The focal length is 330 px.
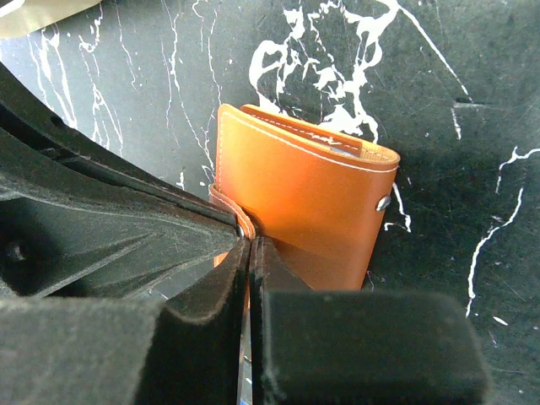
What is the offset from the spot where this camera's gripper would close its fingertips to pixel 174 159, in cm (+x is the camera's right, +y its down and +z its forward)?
(-4.9, -4.4, 4.8)

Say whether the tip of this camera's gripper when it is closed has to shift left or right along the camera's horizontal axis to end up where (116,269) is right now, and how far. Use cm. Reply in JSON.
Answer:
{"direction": "left", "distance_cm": 5.4}

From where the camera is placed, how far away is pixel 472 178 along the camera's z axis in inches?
4.00

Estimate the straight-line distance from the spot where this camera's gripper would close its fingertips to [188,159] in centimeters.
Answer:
7.0

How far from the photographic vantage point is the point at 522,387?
12.0 centimetres

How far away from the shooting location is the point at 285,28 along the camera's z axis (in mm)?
119

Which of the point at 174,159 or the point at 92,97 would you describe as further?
the point at 92,97

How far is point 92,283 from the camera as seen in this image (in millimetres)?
132

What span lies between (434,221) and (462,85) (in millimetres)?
45

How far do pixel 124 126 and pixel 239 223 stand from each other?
0.123 m

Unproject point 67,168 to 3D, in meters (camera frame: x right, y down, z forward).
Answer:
(-0.065, -0.012, 0.104)

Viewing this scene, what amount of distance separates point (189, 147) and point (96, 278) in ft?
0.276

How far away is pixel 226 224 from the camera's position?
0.475 feet

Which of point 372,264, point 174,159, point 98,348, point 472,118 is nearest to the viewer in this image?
point 98,348

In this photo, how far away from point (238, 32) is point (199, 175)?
81mm

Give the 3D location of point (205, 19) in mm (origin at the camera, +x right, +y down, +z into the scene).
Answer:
(-28, -79, 140)

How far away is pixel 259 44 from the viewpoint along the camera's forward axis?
0.129m

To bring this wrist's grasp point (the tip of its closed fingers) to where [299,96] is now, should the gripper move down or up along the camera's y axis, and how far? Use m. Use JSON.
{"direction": "up", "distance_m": 0.059}

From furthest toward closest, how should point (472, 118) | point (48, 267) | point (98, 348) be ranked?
1. point (48, 267)
2. point (472, 118)
3. point (98, 348)

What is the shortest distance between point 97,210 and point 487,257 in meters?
0.128

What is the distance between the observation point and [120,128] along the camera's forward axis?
0.727ft

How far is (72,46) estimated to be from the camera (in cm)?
21.6

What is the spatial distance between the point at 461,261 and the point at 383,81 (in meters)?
0.067

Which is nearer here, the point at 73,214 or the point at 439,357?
the point at 439,357

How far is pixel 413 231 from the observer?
12.1 centimetres

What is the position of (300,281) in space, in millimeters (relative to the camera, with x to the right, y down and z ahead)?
(8, 21, 93)

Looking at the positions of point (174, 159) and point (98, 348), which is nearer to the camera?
point (98, 348)
